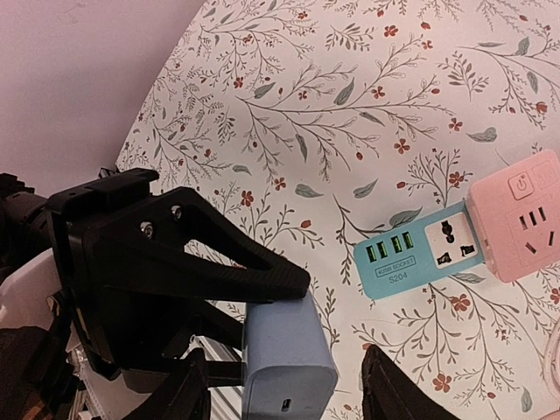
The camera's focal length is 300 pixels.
[request] Quick one: depth of pixel 489,370 (inches)? Use a full sentence.
[reply] From the viewpoint of this photo, pixel 489,370 is 7.2 in away.
[request] Is pixel 157,131 at a shallower depth than pixel 500,139? Return a boolean.
[reply] False
[request] Compared with pixel 147,188, is pixel 472,178 closer to the camera? Return a boolean.
[reply] False
[request] Hey, which is nearer the camera, pixel 104,172 or pixel 454,333? Use a full sentence.
[reply] Weighing pixel 104,172 against pixel 454,333 for camera distance, the nearer is pixel 454,333.
